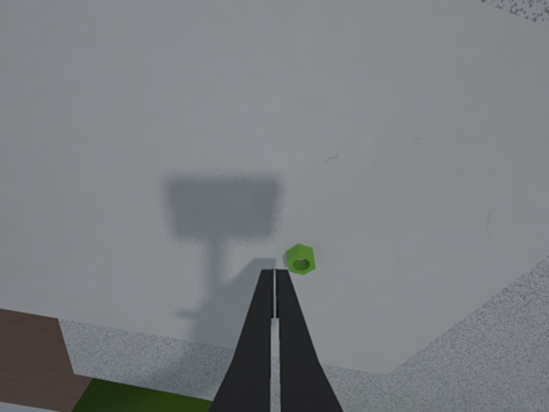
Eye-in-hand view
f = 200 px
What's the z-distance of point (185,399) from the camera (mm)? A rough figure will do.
Approx. 430 mm
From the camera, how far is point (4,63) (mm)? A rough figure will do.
Approx. 96 mm
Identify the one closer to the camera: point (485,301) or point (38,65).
Point (38,65)
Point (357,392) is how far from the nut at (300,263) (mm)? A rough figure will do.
Approx. 279 mm
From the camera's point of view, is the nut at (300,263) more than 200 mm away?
No
